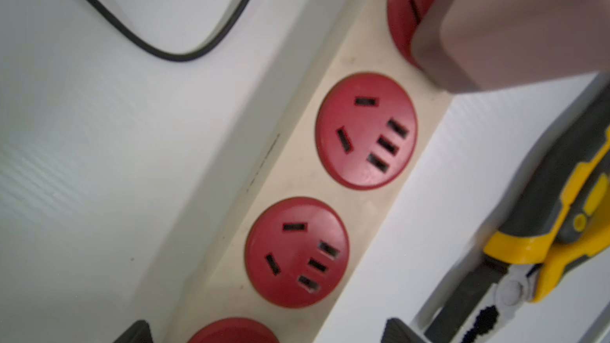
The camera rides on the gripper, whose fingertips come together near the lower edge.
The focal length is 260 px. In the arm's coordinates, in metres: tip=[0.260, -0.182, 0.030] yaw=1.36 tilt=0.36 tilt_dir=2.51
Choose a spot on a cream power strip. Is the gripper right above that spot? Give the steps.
Cream power strip: pixel (245, 326)
Going straight down, the gripper lands at: (268, 333)
Error right in the image ≈ -0.009 m
Error up in the image ≈ 0.008 m
Image right, in the arm's axes = (cos(yaw), sin(yaw)) = (cos(1.36), sin(1.36)) = (0.209, 0.978)
Image up, in the arm's axes = (-sin(yaw), cos(yaw)) = (-0.978, 0.209)
Move = error right × image right + error up × image up = -0.009 × (0.209, 0.978) + 0.008 × (-0.978, 0.209) = (-0.010, -0.007) m
New position = tip + move = (0.260, -0.182) + (-0.010, -0.007) = (0.250, -0.189) m
Distance to move = √((-0.010)² + (-0.007)²) = 0.012 m
Lined up (within 0.02 m)? 0.012 < 0.02, so yes
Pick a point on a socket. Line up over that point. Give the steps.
Socket: pixel (297, 242)
Going straight down, the gripper lands at: (268, 333)
Error right in the image ≈ 0.009 m
Error up in the image ≈ 0.035 m
Image right, in the arm's axes = (cos(yaw), sin(yaw)) = (cos(1.36), sin(1.36)) = (0.209, 0.978)
Image up, in the arm's axes = (-sin(yaw), cos(yaw)) = (-0.978, 0.209)
Move = error right × image right + error up × image up = 0.009 × (0.209, 0.978) + 0.035 × (-0.978, 0.209) = (-0.032, 0.016) m
New position = tip + move = (0.260, -0.182) + (-0.032, 0.016) = (0.228, -0.166) m
Distance to move = √((-0.032)² + 0.016²) = 0.036 m
Lined up already (within 0.02 m)? 0.036 ≥ 0.02, so no
